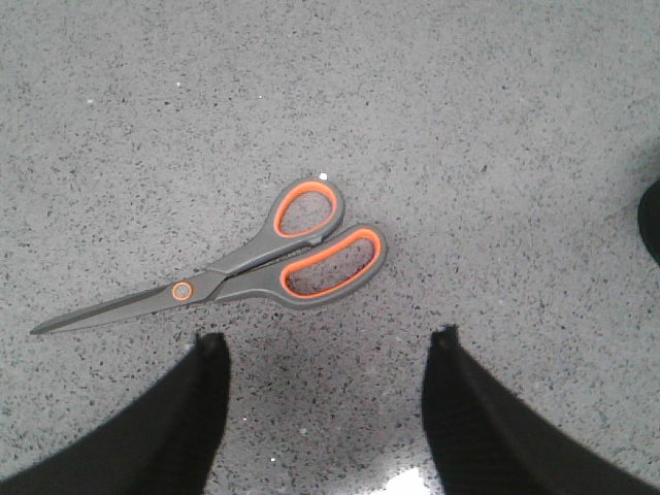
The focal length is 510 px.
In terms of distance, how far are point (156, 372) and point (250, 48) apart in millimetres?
224

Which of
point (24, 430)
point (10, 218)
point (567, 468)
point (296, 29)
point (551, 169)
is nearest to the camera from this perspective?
point (567, 468)

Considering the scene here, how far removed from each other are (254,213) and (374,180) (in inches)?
3.19

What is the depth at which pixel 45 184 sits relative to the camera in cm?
31.5

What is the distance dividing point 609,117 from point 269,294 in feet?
0.880

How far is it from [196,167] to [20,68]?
0.459ft

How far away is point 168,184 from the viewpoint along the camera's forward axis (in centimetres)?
32.0

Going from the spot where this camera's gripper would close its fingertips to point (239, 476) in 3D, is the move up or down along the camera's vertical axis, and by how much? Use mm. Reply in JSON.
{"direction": "down", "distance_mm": 96}

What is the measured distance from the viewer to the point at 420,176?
0.334m

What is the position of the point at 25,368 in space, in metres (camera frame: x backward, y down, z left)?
(-0.276, 0.076, 0.164)

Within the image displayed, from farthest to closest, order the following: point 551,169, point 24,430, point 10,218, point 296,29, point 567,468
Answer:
point 296,29, point 551,169, point 10,218, point 24,430, point 567,468

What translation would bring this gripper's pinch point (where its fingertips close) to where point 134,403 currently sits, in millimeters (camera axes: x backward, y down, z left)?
(35, -5, 31)

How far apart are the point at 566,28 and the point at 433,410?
372mm

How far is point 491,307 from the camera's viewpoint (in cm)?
30.6

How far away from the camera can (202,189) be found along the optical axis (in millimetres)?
321

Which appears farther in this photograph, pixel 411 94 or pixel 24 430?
pixel 411 94

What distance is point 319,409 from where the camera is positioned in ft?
0.914

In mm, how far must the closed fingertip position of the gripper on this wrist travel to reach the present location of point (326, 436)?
177

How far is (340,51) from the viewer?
366mm

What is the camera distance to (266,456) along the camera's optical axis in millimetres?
269

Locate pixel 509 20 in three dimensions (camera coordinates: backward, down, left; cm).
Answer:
(-38.7, -15.6, -13.5)

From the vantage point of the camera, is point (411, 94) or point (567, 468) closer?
point (567, 468)

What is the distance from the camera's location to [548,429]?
7.9 centimetres

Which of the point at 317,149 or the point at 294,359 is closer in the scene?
the point at 294,359

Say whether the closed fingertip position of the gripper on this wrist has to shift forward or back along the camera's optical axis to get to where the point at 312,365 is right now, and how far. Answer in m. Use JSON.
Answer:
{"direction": "forward", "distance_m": 0.171}

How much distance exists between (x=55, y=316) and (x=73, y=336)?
17mm

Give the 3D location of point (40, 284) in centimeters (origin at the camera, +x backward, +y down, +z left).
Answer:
(-29.3, 3.3, 16.6)
